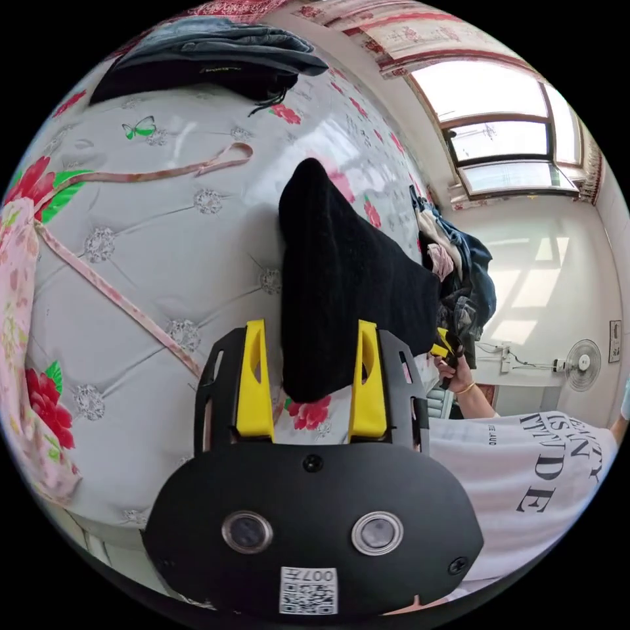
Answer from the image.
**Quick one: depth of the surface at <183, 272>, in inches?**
7.9 inches.

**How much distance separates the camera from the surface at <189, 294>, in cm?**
20.7 centimeters.

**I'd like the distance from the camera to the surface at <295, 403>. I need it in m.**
0.318 meters.

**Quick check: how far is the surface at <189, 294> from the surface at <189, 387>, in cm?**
12.1 centimeters.

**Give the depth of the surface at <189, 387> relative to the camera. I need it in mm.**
197 millimeters.

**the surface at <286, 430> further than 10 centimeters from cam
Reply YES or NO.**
YES.

